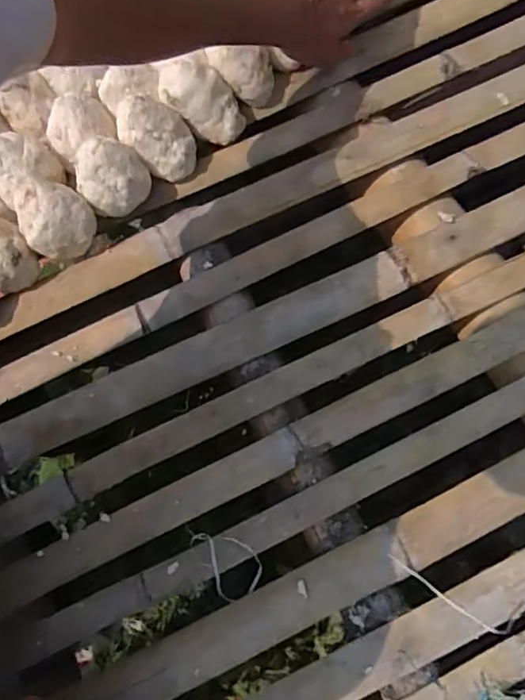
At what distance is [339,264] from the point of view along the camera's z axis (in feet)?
2.036

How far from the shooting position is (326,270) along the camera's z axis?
0.618 meters

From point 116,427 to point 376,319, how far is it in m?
0.276

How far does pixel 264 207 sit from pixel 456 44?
30.7 cm

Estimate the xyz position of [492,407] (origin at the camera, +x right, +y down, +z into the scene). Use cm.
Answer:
(21.7, 5.5, 57.9)

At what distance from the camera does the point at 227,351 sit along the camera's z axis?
1.930 feet

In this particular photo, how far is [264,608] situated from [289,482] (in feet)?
0.363

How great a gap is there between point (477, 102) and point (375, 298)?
26.6 centimetres

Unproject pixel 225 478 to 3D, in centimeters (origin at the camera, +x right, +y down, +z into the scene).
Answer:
(-3.4, 11.8, 54.9)

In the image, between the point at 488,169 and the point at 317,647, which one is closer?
the point at 317,647

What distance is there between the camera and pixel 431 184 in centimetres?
65.4

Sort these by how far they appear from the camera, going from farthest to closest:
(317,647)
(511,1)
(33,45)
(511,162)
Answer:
1. (511,1)
2. (511,162)
3. (317,647)
4. (33,45)

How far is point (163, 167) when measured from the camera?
0.628 m

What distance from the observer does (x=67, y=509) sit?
548 mm

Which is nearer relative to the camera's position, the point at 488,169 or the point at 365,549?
the point at 365,549

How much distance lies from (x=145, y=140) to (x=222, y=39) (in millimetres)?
135

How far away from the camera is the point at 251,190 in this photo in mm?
648

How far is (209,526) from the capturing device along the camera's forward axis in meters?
0.546

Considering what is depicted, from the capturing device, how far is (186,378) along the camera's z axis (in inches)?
22.97

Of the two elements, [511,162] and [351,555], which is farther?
[511,162]

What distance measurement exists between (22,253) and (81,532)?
273mm

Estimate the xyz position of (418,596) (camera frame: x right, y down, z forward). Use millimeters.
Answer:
(138, 219, 538)

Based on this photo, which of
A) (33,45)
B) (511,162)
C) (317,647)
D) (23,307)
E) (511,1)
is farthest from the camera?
(511,1)
